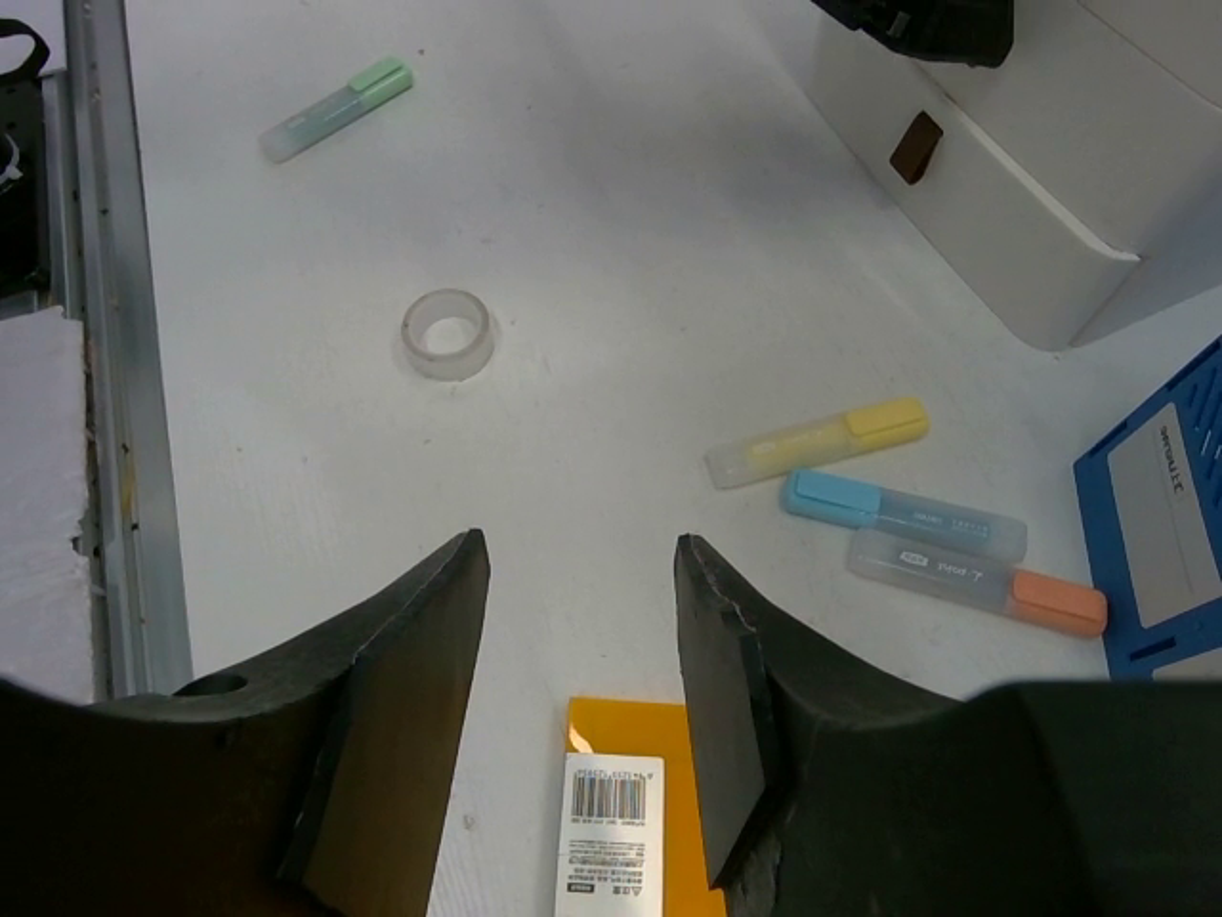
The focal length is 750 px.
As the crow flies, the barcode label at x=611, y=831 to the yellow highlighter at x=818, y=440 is 21.2 centimeters.
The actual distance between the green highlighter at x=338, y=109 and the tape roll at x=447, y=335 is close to 21.1 centimeters.
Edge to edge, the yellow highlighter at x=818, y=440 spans 2.4 centimeters.
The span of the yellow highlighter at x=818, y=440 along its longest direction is 11.8 centimeters.
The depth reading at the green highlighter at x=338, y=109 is 51.3 centimeters.
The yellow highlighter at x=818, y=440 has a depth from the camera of 38.8 centimeters.
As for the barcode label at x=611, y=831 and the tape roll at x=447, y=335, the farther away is the tape roll.
